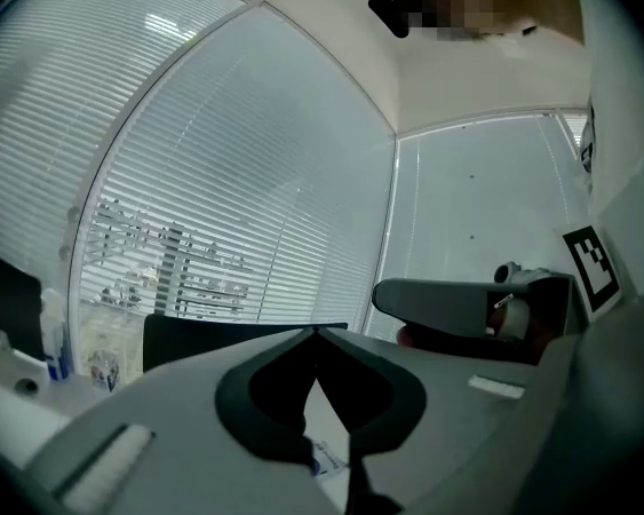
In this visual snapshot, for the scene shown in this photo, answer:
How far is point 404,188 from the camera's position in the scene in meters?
0.994

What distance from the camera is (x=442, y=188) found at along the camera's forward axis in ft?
2.712

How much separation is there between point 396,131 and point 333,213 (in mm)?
993

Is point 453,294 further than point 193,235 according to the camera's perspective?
No

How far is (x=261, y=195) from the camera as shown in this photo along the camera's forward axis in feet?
1.588

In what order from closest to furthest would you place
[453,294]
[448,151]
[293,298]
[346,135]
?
[453,294]
[293,298]
[346,135]
[448,151]

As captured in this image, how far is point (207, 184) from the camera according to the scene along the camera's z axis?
1.232 ft

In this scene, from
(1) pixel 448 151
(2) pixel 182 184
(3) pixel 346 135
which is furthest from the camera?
(1) pixel 448 151

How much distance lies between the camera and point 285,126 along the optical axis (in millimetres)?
496

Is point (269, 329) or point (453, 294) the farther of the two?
point (269, 329)

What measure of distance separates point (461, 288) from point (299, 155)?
0.630 meters

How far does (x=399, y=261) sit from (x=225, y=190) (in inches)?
35.51

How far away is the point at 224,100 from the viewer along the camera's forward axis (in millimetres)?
346

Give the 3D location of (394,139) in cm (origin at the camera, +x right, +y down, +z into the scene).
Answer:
(53.6, -86.1, 105.2)

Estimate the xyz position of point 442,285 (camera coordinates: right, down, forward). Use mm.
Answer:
(66, 16, 84)

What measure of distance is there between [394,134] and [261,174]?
1132 millimetres

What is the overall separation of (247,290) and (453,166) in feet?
3.942

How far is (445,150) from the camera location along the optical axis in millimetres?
825

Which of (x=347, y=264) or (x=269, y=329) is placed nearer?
(x=269, y=329)

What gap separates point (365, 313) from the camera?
0.967 meters

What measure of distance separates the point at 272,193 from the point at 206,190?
0.199 meters

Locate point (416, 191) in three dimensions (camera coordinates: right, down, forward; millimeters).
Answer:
(581, -394, 934)

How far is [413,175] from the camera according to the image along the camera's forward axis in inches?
37.88
